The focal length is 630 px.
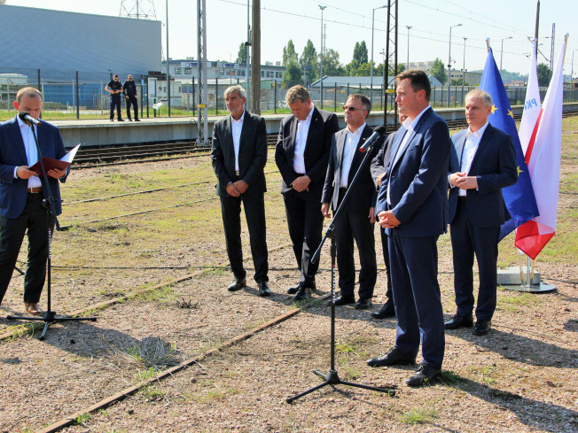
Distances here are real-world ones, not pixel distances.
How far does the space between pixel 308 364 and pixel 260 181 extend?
8.65 ft

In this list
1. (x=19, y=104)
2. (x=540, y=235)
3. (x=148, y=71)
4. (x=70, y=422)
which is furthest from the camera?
(x=148, y=71)

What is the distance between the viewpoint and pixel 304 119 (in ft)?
22.5

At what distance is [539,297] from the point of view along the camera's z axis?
685cm

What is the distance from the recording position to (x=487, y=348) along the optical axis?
17.7 ft

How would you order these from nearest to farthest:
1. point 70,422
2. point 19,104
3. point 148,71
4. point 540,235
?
point 70,422
point 19,104
point 540,235
point 148,71

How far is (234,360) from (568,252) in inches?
230

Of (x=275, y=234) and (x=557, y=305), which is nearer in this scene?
(x=557, y=305)

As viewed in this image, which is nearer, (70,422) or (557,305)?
(70,422)

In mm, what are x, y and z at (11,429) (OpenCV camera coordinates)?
(-1753, 1342, 3983)

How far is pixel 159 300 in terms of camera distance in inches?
264

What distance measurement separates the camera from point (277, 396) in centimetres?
448

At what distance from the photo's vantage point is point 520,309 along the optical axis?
6.45m

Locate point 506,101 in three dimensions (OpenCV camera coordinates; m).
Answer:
(2.32, -1.23, 6.75)

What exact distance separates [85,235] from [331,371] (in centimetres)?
628

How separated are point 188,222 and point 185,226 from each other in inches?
11.9

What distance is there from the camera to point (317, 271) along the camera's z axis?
8.03 meters

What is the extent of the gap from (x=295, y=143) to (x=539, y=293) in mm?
3177

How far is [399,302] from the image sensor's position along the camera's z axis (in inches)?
192

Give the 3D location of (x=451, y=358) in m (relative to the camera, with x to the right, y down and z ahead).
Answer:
(1.33, 1.16, 5.16)

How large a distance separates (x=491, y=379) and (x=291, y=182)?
3070 mm

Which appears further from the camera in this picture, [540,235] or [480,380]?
[540,235]

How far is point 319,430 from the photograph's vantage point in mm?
3981
